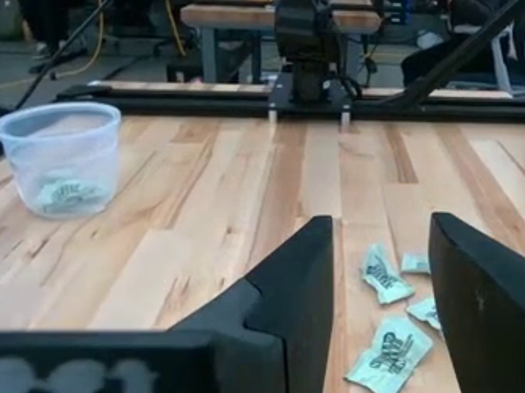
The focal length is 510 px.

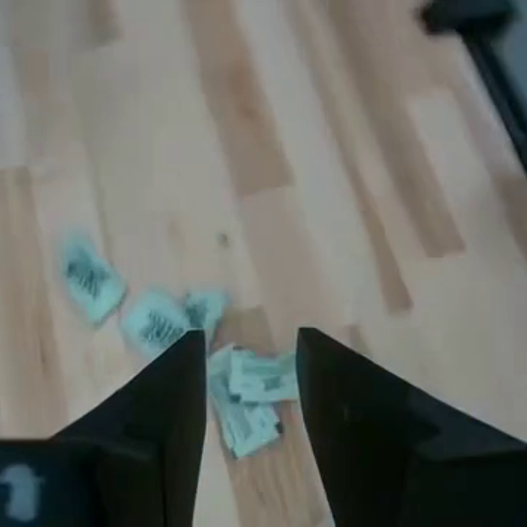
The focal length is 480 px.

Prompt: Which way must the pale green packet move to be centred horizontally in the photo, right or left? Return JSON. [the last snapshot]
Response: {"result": "right"}

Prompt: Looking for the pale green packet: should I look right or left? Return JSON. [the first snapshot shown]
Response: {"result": "right"}

